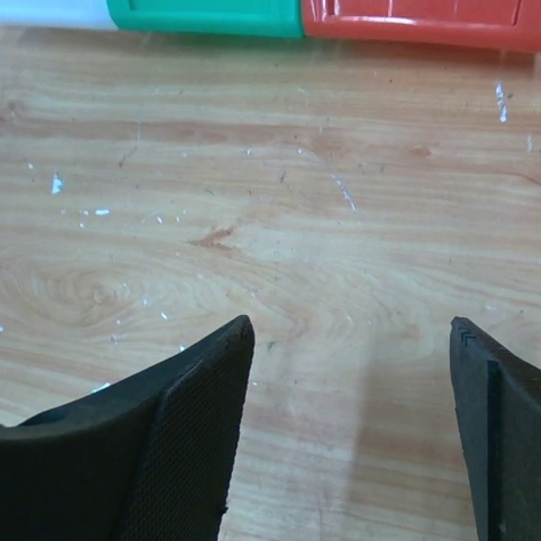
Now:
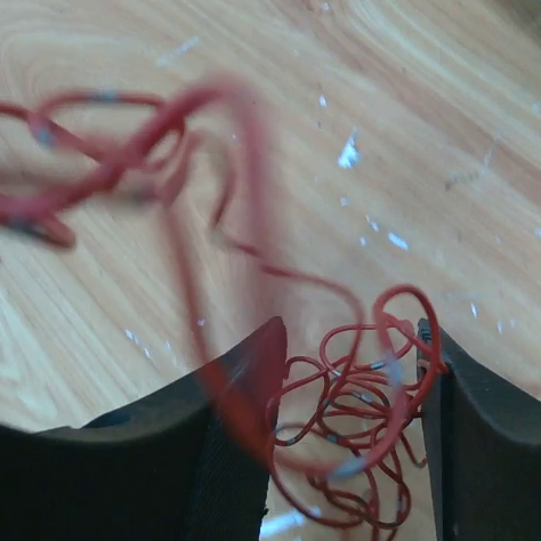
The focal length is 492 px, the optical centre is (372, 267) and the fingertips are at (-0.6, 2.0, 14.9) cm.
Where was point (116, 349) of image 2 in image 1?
out of view
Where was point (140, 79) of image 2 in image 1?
out of view
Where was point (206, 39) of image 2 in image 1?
out of view
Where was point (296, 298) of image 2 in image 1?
[54, 281]
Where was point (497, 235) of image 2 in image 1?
[158, 172]
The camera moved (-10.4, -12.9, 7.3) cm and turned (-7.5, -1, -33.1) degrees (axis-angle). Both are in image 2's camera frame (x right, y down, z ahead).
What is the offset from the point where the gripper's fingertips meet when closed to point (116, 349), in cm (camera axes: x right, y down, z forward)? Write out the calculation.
Same point in image 1: out of view, so can't triangulate
Depth by eye ~ 17.7 cm
Right of the camera = (x - centre x) * depth / focal length = (116 - 372) * 17.7 / 492 = -9.2 cm
Down from the camera = (y - centre y) * depth / focal length = (349 - 267) * 17.7 / 492 = 2.9 cm
From the fingertips = (right, down, depth) - fingertips = (-9.2, 2.9, 17.7) - (-0.6, 2.0, 14.9) = (-8.6, 0.9, 2.8) cm
If I closed now, would that point be between the fingertips? no
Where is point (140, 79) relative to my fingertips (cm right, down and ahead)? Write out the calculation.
Same point in image 1: out of view, so can't triangulate
Depth by eye ~ 21.3 cm
Right of the camera = (x - centre x) * depth / focal length = (140 - 372) * 21.3 / 492 = -10.0 cm
Down from the camera = (y - centre y) * depth / focal length = (79 - 267) * 21.3 / 492 = -8.1 cm
From the fingertips = (right, down, depth) - fingertips = (-10.0, -8.1, 21.3) - (-0.6, 2.0, 14.9) = (-9.4, -10.1, 6.4) cm
If I closed now, would that point be between the fingertips? no
